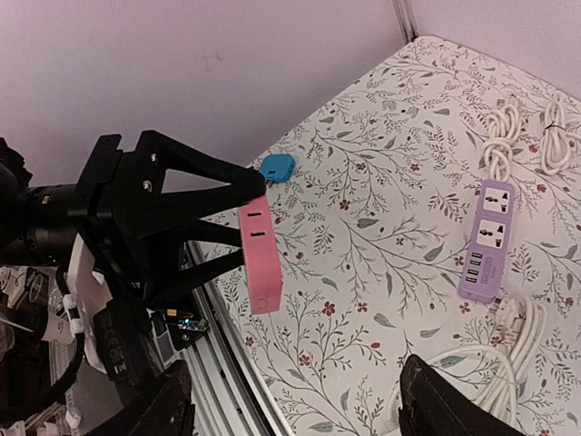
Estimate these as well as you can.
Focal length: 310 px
wondering how long the pink power strip @ (x=259, y=241) is
In inches, please.
Answer: 2.6 inches
What is the direct line distance between the purple power strip @ (x=485, y=261) and the pink power strip @ (x=259, y=241) (inches)?
Answer: 11.4 inches
For my lab report, what is the width of the pink power strip @ (x=259, y=241) (inches)?
Answer: 0.7 inches
please estimate depth for the purple power strip @ (x=485, y=261)
In inches, please.
Answer: 12.3 inches
